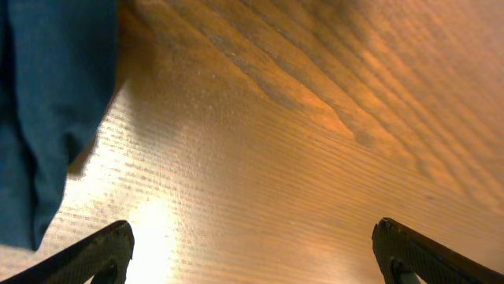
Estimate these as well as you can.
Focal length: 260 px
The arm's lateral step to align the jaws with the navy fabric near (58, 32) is 9 cm left.
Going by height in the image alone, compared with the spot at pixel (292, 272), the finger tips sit higher.
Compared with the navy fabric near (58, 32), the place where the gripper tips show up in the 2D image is lower.
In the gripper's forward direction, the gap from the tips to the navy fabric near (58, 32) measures 6 cm.
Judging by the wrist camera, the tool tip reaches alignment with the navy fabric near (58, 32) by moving up.
